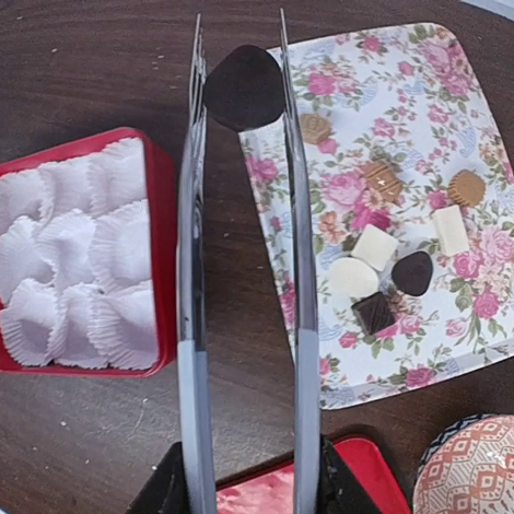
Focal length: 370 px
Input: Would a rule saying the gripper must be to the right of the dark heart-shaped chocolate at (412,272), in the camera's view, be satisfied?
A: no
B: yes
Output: A
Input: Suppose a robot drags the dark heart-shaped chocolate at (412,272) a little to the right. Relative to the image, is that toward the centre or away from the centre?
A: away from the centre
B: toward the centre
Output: A
